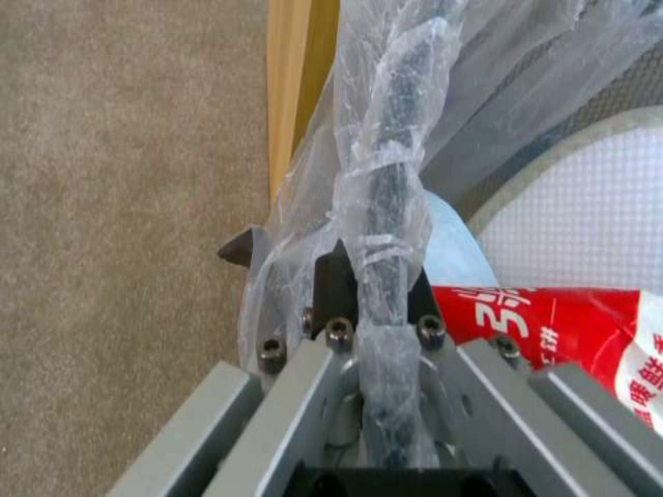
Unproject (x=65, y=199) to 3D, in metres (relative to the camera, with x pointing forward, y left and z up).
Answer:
(0.400, 0.317, 0.046)

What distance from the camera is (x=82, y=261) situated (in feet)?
1.225

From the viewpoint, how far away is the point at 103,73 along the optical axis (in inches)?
19.57

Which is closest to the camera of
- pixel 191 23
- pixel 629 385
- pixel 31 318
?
pixel 629 385

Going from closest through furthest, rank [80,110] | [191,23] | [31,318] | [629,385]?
[629,385] → [31,318] → [80,110] → [191,23]

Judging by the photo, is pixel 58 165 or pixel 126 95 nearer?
pixel 58 165

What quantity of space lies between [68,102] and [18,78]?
0.072 metres

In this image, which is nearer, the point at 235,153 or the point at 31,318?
the point at 31,318

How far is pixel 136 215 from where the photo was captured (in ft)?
1.350

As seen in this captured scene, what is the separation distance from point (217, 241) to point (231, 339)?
3.90 inches

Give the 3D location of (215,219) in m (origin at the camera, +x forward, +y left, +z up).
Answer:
(0.434, 0.148, 0.030)

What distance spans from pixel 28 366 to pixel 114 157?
0.212 meters

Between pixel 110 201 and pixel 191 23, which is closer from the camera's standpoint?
pixel 110 201

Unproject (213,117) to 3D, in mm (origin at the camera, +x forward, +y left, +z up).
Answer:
(504, 175, 150)

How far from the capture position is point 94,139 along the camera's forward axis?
44.5 cm

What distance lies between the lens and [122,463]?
1.013 ft

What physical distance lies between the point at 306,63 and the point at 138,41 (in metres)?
0.467

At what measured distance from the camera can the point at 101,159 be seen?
0.433 metres

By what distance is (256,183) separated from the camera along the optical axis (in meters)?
0.472

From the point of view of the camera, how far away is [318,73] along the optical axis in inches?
8.93

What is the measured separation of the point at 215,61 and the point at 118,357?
38.2 centimetres

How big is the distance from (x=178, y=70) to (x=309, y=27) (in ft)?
1.359

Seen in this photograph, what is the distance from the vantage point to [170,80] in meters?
0.518
